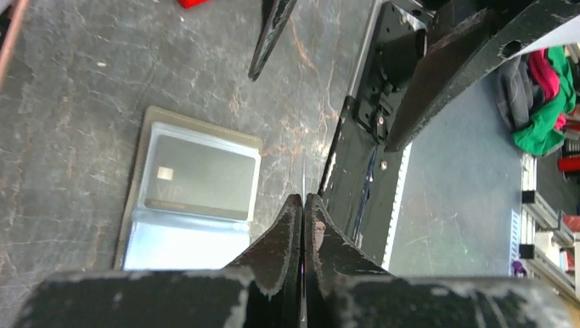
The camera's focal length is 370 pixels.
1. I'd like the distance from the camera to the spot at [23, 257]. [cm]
22.8
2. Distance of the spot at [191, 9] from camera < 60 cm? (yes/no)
yes
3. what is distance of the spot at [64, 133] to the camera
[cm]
24.8
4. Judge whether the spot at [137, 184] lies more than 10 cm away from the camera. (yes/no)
yes
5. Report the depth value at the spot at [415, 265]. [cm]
46.7
